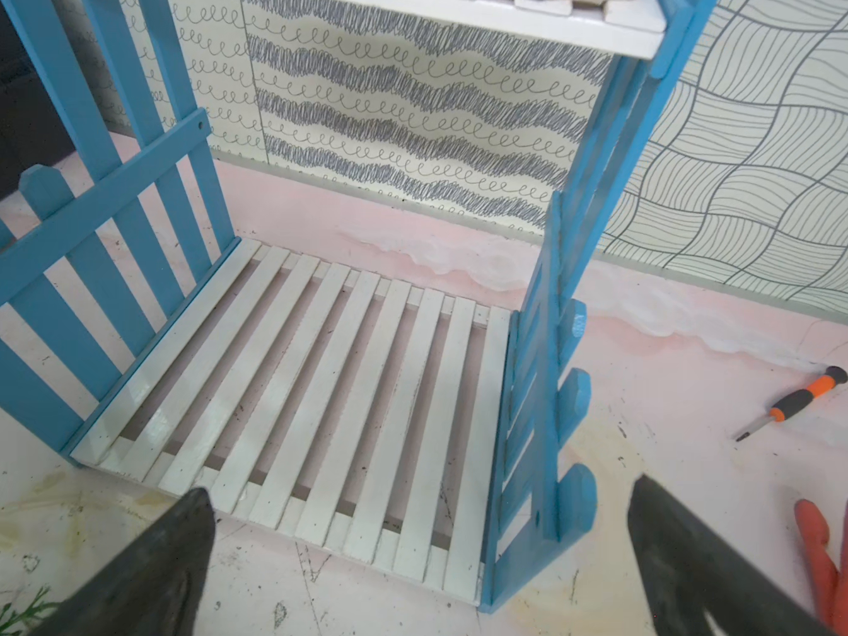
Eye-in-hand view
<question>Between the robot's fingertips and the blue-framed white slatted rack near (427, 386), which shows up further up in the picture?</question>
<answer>the blue-framed white slatted rack near (427, 386)</answer>
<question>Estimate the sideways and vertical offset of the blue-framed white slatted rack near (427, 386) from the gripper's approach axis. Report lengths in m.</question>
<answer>0.008 metres right, then 0.142 metres down</answer>
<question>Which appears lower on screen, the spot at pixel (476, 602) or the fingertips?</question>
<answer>the spot at pixel (476, 602)</answer>
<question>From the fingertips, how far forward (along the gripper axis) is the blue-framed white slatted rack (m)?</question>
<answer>0.201 metres</answer>
